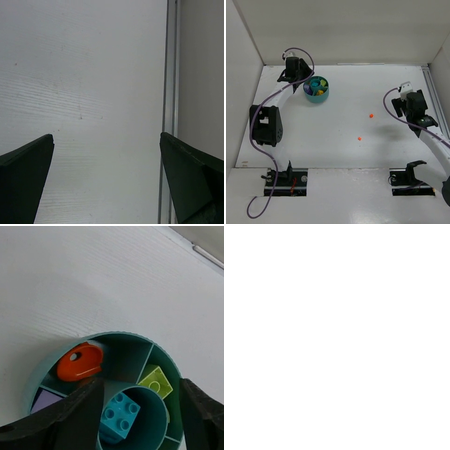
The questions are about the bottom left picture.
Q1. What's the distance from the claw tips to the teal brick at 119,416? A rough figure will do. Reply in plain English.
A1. The Euclidean distance from the gripper fingertips to the teal brick at 119,416 is 6 cm.

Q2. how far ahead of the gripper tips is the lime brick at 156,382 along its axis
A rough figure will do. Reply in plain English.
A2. To be level with the lime brick at 156,382, the gripper must still advance 5 cm.

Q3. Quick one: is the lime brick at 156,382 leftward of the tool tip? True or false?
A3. false

